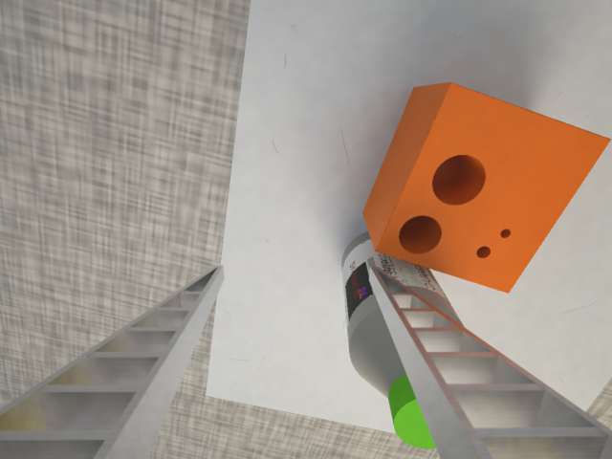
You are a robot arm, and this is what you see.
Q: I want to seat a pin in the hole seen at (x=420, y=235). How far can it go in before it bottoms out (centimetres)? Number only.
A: 3.4
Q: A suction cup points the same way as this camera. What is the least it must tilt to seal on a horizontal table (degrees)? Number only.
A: 22
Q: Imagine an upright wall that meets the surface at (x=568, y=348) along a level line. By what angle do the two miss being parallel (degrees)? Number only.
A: 90
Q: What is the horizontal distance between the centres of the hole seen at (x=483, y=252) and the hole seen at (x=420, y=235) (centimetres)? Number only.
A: 3.6
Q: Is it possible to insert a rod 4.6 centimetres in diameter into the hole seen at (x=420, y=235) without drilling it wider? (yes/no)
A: no
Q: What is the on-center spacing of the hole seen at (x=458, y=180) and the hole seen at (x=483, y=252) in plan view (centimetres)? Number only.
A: 4.3
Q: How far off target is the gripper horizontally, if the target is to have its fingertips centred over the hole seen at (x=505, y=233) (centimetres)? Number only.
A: 10.6
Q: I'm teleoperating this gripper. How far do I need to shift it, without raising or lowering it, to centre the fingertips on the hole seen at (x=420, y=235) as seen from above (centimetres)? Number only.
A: 6.3
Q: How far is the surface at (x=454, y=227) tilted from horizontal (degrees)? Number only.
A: 0
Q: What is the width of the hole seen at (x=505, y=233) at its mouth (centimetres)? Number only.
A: 0.5
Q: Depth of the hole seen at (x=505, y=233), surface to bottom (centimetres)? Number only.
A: 0.5
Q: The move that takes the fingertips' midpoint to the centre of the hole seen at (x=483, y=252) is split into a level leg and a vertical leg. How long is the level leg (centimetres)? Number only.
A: 9.7
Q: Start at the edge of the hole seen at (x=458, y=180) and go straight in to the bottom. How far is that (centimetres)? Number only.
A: 3.1
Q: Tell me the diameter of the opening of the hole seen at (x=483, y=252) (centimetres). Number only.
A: 0.7
